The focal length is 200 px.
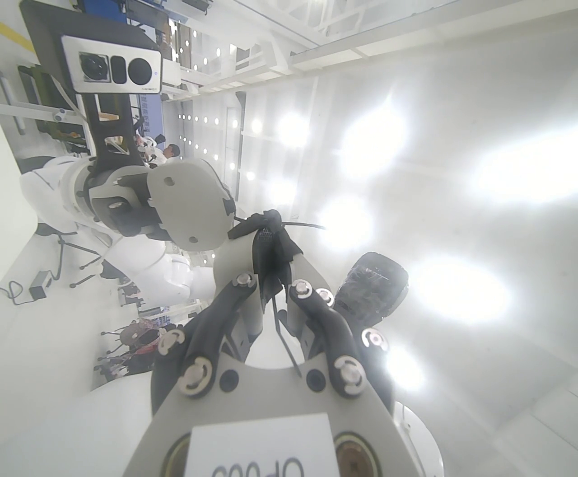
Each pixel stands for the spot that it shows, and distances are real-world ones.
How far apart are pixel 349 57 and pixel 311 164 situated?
209.9 cm

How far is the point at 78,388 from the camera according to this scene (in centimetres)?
235.9

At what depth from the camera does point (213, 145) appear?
6.68 m

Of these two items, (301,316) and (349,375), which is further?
(301,316)

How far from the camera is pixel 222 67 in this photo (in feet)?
17.47

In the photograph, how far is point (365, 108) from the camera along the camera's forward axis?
391.9 cm

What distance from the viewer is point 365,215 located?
4041 millimetres

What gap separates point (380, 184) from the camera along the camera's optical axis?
3798 millimetres

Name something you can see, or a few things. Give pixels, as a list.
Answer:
- black zip tie (302, 222)

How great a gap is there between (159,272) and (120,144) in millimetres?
235

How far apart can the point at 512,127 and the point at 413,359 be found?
382.8 centimetres

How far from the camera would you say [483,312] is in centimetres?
293.1

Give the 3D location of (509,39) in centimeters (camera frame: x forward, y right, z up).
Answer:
(267.3, 307.8, 262.3)

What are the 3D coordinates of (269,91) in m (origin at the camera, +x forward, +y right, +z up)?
(5.241, -0.214, 3.778)

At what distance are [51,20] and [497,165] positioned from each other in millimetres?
4147

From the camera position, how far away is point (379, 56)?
3753mm

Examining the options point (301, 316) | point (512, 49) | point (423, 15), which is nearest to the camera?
point (301, 316)
